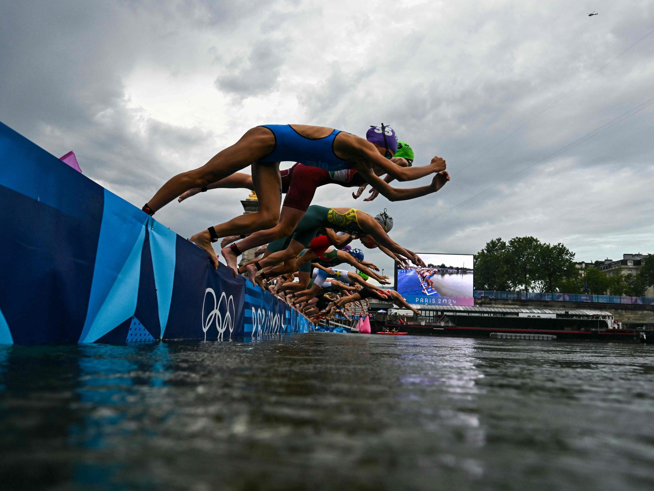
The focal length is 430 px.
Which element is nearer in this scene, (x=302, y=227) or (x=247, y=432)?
(x=247, y=432)

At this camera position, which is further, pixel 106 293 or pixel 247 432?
pixel 106 293

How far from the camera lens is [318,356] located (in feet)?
6.54

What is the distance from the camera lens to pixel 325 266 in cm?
1168

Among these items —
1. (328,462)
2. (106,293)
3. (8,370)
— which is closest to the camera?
(328,462)

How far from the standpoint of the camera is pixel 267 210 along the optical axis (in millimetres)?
3720

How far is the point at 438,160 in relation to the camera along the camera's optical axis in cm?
354

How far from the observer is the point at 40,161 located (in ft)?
6.66

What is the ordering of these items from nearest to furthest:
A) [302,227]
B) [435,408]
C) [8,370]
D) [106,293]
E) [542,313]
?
[435,408] < [8,370] < [106,293] < [302,227] < [542,313]

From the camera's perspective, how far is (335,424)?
23.6 inches

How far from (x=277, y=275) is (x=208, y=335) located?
257 centimetres

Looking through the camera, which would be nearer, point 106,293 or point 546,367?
point 546,367

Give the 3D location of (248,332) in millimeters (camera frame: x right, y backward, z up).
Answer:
(-1217, -6668, -1342)

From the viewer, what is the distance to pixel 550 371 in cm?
163

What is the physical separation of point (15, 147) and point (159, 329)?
171 cm

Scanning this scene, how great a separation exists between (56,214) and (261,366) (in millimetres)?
1486

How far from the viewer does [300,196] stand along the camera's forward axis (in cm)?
500

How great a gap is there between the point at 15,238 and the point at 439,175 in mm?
2896

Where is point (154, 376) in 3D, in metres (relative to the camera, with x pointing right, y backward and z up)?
(-0.41, -1.02, -0.31)

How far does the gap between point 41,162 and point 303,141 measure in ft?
5.90

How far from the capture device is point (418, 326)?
850 inches

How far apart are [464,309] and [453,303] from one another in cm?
245

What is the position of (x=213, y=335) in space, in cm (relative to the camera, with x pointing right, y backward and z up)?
(-120, -453, -94)
